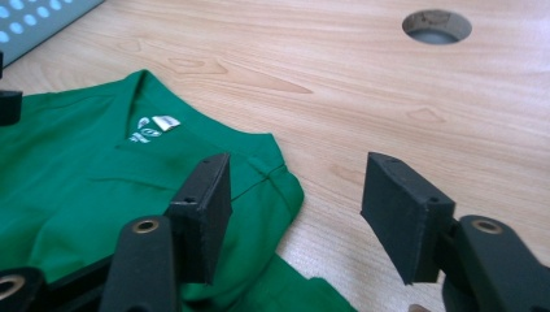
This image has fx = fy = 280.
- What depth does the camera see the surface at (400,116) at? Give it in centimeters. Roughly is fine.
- It's roughly 17 cm from the lens.
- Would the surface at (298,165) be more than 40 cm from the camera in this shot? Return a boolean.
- False
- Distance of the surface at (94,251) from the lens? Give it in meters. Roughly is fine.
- Somewhere near 0.13 m.
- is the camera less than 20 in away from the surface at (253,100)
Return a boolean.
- True
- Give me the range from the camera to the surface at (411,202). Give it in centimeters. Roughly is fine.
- Looks like 7 cm.
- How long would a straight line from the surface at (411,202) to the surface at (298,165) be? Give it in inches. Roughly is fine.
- ~4 in
